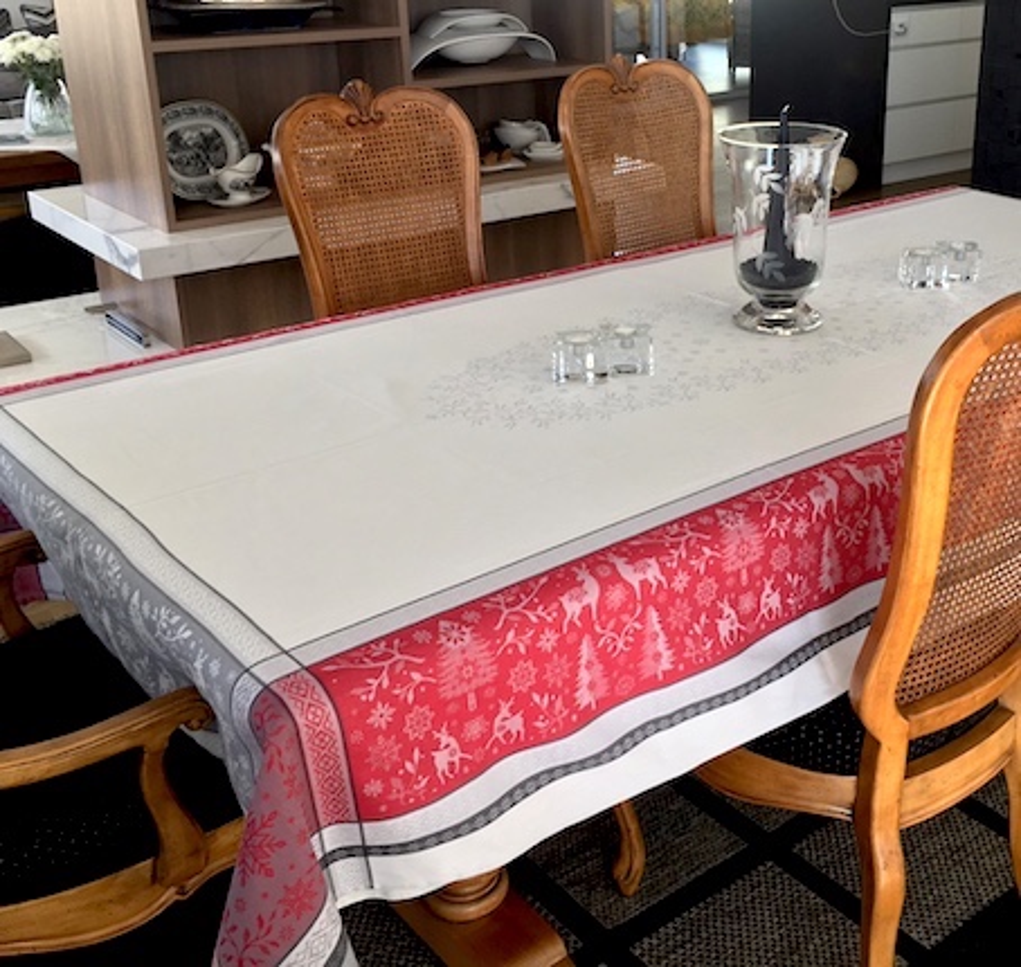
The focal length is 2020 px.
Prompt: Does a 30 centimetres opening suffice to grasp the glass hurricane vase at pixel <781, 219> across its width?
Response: yes

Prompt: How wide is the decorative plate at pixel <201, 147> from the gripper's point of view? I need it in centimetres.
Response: 22.0 centimetres

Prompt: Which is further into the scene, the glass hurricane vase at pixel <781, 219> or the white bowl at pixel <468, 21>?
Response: the white bowl

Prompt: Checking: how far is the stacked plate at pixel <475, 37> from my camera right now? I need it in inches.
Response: 183.5 inches

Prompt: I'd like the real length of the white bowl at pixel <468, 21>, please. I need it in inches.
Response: 9.5 inches

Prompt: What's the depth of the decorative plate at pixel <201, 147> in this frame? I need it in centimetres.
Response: 448.2 centimetres

